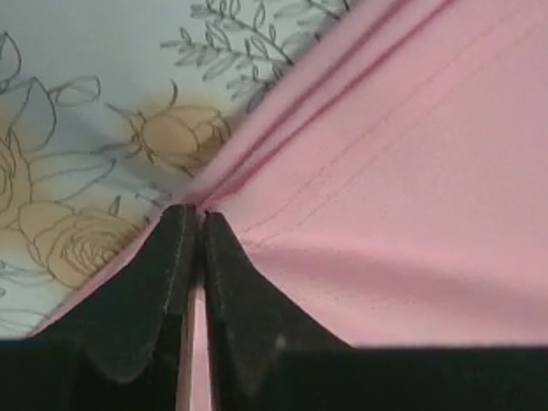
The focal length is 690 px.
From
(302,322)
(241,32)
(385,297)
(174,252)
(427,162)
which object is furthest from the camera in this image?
(385,297)

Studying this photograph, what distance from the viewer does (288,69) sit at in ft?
0.463

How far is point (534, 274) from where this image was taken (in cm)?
18.2

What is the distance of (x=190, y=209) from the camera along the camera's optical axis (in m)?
0.142

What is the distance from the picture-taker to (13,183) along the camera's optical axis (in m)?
0.149

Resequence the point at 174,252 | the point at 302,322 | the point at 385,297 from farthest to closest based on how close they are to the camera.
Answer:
the point at 385,297 → the point at 174,252 → the point at 302,322

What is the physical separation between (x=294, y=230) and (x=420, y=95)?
0.043 meters

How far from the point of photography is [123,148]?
147 mm

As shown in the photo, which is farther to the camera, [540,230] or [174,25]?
[540,230]

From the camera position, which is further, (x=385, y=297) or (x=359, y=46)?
(x=385, y=297)

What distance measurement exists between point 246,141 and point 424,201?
0.146 ft

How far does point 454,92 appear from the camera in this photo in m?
0.148

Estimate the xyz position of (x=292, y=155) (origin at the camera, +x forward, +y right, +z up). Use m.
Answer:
(0.152, 0.004, 0.011)

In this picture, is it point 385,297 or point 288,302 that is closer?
point 288,302

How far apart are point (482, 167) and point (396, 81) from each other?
0.031 m

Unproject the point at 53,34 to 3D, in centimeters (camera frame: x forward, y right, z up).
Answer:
(12.9, -4.3, 3.3)

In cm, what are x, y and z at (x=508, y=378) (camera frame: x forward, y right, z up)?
(3.4, 1.1, -0.8)

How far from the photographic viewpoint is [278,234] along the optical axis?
0.164 meters

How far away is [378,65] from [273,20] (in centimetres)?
2.4

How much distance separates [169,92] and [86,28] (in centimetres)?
2.1

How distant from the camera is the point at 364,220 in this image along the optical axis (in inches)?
6.50

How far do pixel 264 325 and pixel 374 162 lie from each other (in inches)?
3.09

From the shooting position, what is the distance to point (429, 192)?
6.40 inches
